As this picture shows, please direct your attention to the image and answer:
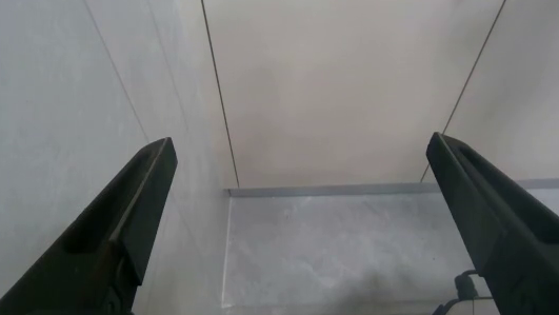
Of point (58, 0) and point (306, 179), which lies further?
point (306, 179)

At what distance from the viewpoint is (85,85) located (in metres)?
0.212

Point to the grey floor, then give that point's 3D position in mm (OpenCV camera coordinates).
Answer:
(352, 248), at (157, 195, 738)

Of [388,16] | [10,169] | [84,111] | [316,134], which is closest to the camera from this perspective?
[10,169]

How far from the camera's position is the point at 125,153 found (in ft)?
0.865

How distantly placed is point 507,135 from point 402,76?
295 millimetres

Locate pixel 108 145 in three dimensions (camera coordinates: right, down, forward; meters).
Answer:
(-0.119, -0.008, 0.239)

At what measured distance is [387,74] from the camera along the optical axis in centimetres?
51.2

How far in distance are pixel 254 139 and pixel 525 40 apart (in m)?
0.433

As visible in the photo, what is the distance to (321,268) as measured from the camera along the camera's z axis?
710 millimetres

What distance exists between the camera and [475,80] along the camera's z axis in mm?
536

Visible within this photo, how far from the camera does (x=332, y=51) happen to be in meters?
0.476

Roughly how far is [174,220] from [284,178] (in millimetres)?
336

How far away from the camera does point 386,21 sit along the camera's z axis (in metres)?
0.446

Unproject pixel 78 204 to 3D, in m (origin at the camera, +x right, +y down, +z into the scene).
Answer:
(-0.126, 0.030, 0.213)

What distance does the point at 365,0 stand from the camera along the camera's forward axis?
424mm

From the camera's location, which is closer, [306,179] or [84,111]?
[84,111]

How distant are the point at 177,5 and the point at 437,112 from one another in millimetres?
437
